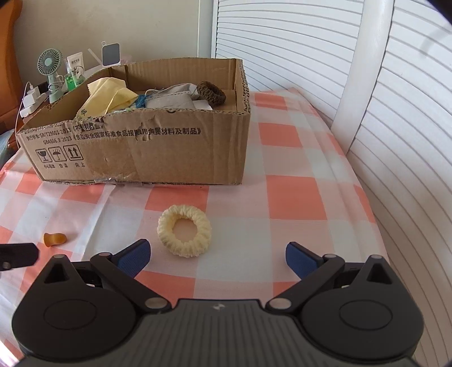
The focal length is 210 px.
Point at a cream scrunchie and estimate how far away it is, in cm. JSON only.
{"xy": [190, 249], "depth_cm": 14.9}
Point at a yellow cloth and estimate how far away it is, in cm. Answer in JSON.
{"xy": [109, 93], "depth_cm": 23.5}
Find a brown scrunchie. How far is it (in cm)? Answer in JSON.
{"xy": [209, 92], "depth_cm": 26.8}
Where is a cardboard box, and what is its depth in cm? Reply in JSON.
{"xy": [146, 145], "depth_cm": 16.4}
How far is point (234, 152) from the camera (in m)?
0.168
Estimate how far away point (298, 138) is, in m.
0.270
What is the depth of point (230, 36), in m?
0.620
